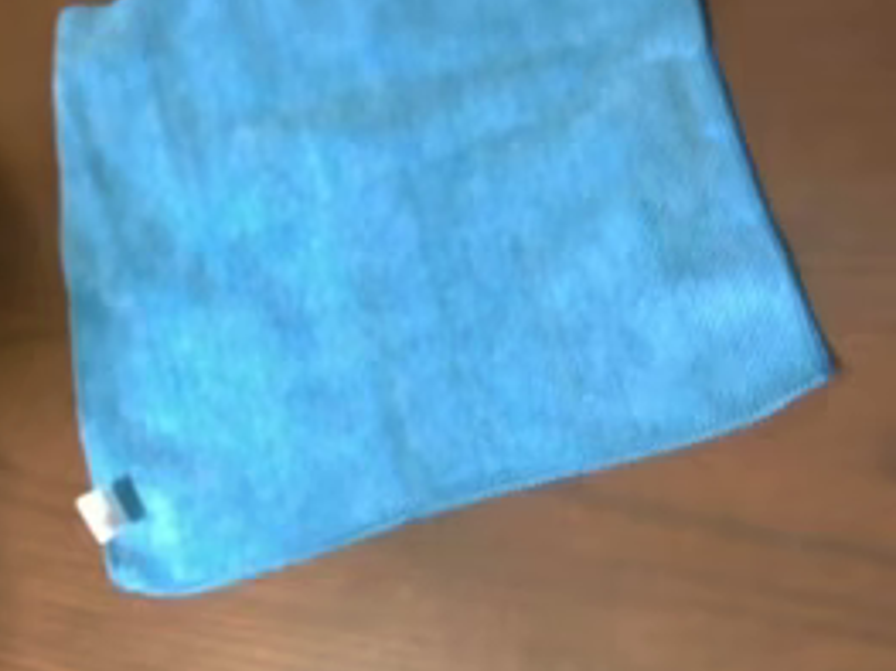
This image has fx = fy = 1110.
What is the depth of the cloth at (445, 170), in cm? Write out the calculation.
Real span: about 29.9 cm
Edge pixels: (69, 284), (725, 87)
Apparent span = sqrt((725 - 69)^2 + (284 - 87)^2) = 685 px
Distance from the camera = focal length * real span / apparent span = 1110 * 29.9 / 685 = 48.5 cm
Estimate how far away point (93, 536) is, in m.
0.497
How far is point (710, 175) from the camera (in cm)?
41.6
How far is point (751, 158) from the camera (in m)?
0.416
